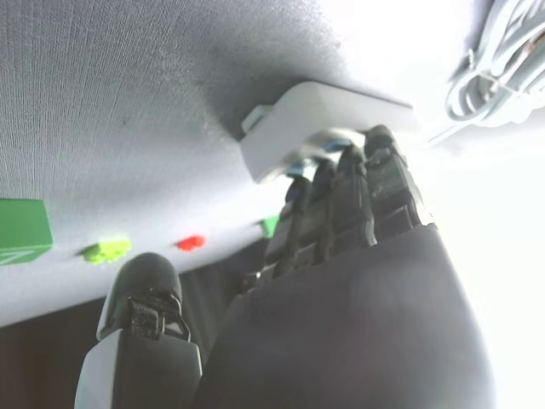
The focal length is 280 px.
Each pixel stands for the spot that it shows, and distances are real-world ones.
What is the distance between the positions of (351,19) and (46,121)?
0.137 m

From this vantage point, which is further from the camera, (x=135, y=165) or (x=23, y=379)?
(x=23, y=379)

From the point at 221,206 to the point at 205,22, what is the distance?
24.6 centimetres

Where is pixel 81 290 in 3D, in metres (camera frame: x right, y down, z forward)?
(-0.347, 0.132, 0.457)

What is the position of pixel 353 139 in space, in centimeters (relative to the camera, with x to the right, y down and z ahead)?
(3.8, -4.3, 16.2)

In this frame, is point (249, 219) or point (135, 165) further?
point (249, 219)

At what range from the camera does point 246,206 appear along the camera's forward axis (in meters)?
0.385

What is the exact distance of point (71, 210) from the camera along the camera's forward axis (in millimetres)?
184

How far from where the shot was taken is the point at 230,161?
218 mm

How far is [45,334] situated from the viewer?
1.757 ft

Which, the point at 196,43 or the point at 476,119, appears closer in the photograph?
the point at 196,43

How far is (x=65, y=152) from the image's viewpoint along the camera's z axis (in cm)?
12.9

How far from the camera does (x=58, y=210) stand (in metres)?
0.177

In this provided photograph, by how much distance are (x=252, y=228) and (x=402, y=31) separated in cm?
48.0

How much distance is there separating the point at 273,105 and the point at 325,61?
37 millimetres

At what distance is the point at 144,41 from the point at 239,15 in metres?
0.035

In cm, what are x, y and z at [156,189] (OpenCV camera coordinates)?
(-10.1, -1.7, 21.0)

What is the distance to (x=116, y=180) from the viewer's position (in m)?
0.173

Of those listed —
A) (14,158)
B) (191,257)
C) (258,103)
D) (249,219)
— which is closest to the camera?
(14,158)

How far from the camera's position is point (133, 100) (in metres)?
0.118

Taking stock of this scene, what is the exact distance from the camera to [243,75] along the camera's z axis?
13.2cm

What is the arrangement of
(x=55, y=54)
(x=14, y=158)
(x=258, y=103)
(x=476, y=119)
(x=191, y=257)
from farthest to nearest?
(x=191, y=257) → (x=476, y=119) → (x=258, y=103) → (x=14, y=158) → (x=55, y=54)

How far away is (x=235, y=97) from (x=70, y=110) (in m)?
0.073
